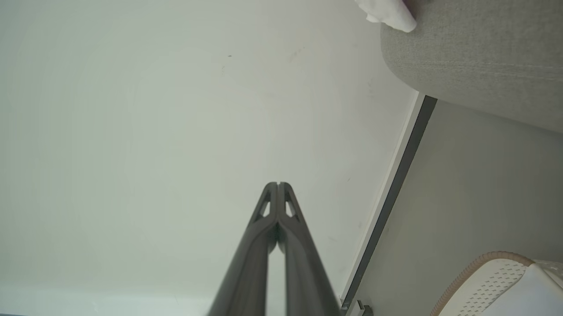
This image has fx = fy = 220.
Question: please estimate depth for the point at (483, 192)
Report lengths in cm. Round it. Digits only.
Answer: 48

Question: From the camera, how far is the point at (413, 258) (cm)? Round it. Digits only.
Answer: 69

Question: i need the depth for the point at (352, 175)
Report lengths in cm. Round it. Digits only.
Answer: 73

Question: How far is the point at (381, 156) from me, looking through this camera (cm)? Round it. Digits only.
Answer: 70

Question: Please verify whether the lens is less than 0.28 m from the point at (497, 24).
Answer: yes

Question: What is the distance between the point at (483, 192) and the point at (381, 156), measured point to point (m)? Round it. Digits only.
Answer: 0.28

